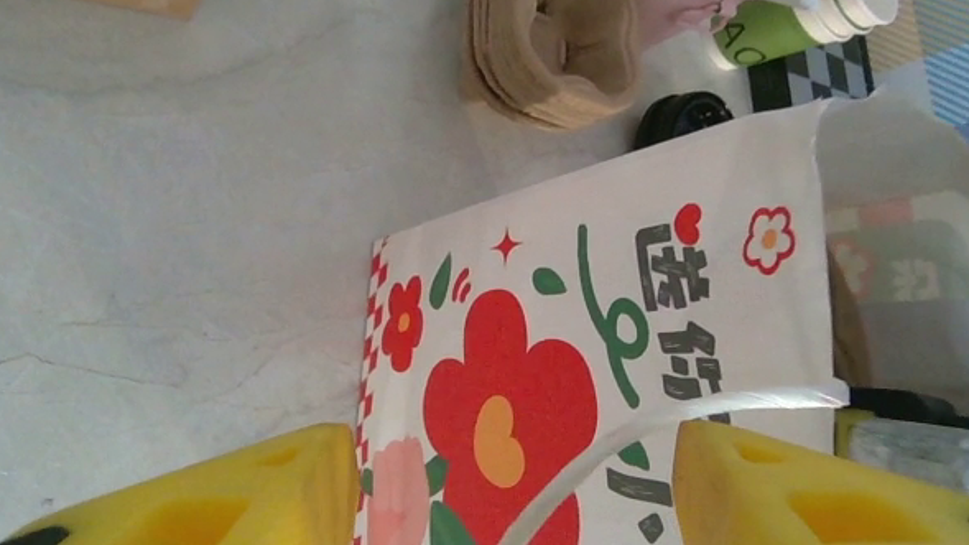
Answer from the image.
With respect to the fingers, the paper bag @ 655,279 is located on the right.
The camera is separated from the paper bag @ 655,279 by nineteen centimetres.
